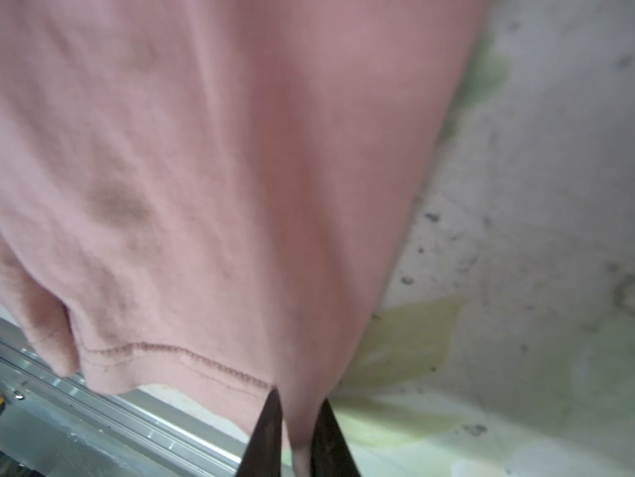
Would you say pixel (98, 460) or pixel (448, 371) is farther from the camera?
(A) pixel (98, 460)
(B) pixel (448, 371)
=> (A) pixel (98, 460)
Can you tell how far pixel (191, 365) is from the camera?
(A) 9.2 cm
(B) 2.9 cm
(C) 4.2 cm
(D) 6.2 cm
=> (A) 9.2 cm
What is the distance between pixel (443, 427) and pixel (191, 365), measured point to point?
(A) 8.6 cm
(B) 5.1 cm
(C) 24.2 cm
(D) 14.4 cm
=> (A) 8.6 cm
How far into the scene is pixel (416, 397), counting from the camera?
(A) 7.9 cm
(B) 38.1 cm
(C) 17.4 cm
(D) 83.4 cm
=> (A) 7.9 cm
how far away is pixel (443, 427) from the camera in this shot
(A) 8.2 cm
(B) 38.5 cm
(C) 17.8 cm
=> (A) 8.2 cm
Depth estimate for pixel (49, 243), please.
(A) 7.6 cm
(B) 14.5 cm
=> (A) 7.6 cm
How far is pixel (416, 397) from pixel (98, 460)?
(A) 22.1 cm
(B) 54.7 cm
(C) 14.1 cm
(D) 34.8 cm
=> (D) 34.8 cm
